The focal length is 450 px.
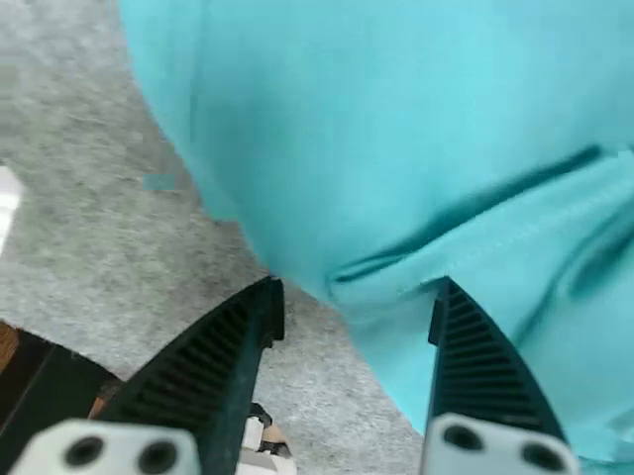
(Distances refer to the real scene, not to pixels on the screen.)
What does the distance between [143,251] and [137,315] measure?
41mm

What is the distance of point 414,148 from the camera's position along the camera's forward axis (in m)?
0.124

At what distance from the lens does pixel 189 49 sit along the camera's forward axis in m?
0.116

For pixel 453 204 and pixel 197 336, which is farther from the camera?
pixel 453 204

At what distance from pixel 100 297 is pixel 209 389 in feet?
0.379

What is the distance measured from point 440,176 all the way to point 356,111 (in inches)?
1.22

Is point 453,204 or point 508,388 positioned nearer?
point 508,388

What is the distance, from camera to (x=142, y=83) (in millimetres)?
123

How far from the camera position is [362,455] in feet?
0.929

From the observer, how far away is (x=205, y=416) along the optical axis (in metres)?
0.087

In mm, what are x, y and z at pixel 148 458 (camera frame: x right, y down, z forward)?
(-27, 37, 74)

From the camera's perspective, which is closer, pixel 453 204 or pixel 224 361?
pixel 224 361

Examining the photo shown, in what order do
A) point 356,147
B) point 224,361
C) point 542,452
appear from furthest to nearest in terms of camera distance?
point 356,147, point 224,361, point 542,452

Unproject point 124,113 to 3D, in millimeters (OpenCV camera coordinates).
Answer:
(-54, -34, 130)

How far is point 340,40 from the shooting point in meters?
0.112

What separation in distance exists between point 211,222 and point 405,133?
0.074 metres

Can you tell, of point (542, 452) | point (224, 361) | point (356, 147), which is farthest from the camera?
point (356, 147)

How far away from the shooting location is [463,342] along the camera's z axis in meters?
0.103

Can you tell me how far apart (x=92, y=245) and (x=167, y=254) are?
0.027 metres

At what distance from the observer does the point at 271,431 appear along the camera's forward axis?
0.264m

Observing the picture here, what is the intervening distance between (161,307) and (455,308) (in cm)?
12.6

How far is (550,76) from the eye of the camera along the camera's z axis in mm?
116

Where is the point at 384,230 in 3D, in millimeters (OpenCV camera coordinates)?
(23, -1, 140)
